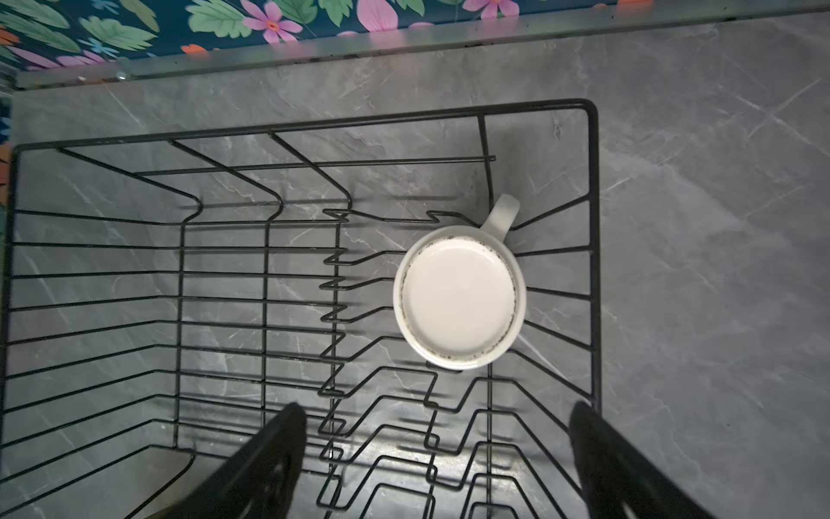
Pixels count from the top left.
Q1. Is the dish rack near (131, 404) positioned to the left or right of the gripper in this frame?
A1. Left.

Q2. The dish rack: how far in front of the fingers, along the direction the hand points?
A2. 167 millimetres.

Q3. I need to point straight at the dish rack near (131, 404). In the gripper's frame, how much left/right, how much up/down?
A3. Left 354 millimetres, down 215 millimetres.

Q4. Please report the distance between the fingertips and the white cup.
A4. 83 millimetres.

